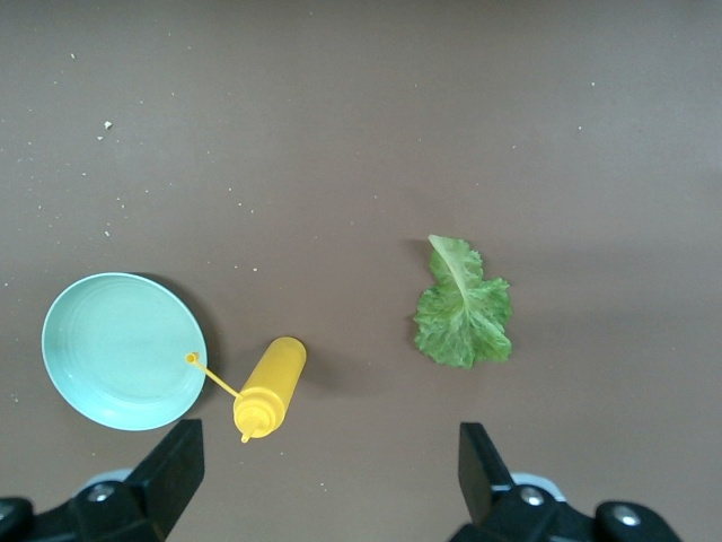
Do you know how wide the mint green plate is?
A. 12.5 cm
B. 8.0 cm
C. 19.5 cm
C. 19.5 cm
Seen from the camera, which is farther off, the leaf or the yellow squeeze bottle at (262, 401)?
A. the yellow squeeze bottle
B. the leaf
B. the leaf
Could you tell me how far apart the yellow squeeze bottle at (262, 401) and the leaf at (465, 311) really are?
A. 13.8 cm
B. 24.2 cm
B. 24.2 cm
